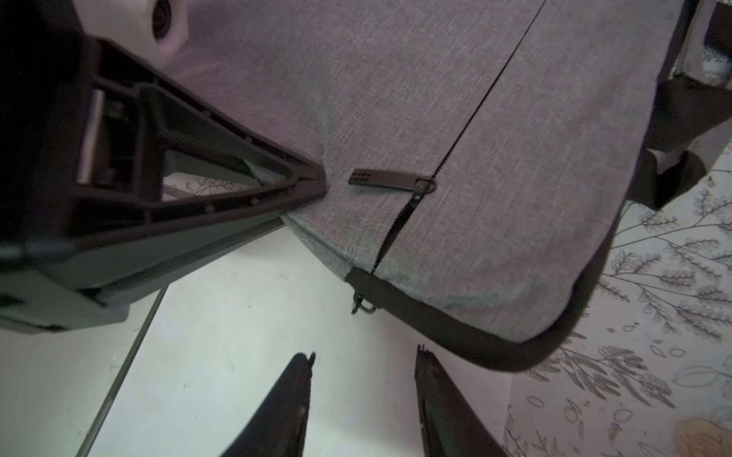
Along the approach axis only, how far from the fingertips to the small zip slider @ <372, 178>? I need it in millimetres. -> Looks like 41 millimetres.
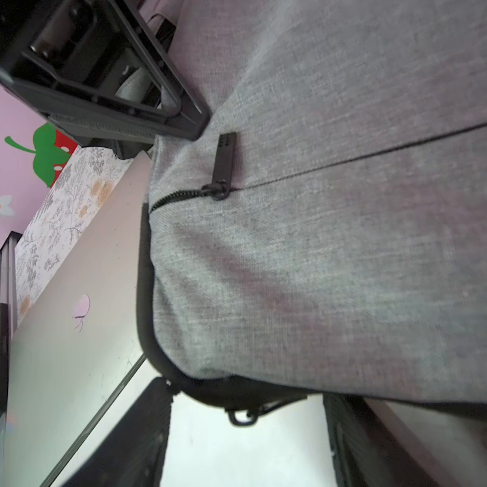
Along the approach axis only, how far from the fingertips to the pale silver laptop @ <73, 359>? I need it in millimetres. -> Looks like 121 millimetres.
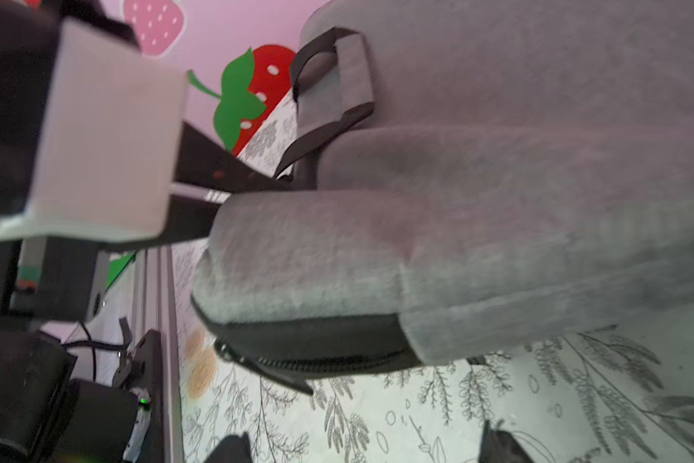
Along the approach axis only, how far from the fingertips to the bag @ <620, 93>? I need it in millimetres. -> Looks like 92 millimetres.
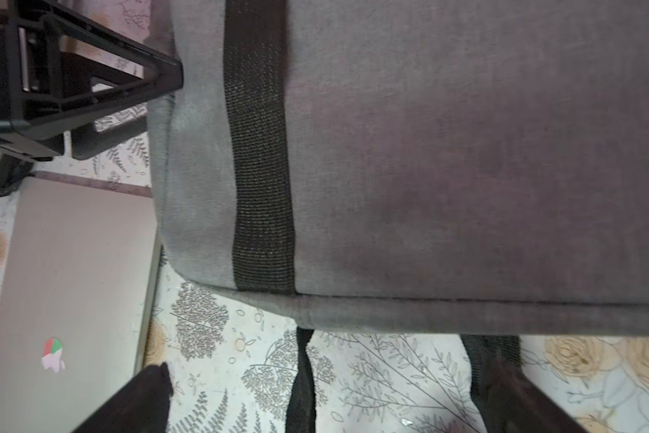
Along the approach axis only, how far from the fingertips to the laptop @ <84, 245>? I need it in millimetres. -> Looks like 206 millimetres.
